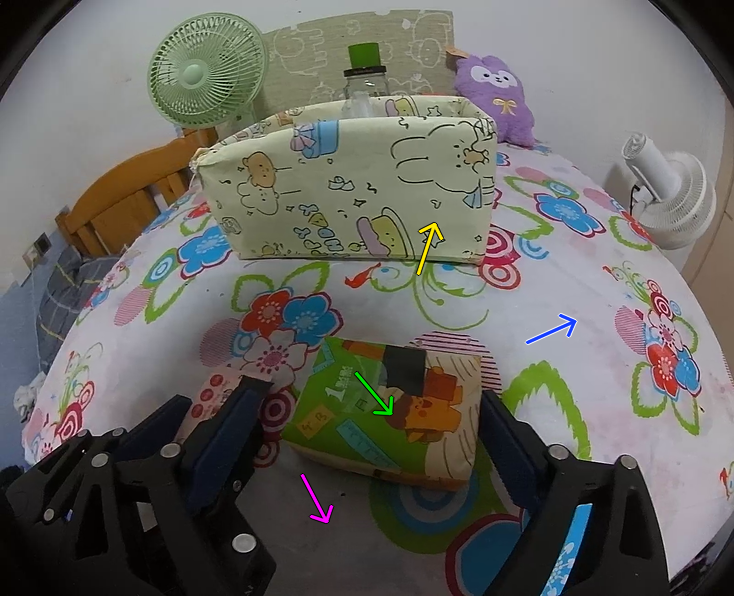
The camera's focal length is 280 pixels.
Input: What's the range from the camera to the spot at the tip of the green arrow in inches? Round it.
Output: 4
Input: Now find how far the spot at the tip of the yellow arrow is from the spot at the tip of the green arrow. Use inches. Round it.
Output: 4
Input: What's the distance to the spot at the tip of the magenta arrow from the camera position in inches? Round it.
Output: 4
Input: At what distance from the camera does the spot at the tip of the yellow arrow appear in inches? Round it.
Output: 6
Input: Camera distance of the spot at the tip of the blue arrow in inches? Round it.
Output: 5
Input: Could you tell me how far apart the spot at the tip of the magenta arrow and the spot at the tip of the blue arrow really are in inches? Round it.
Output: 7
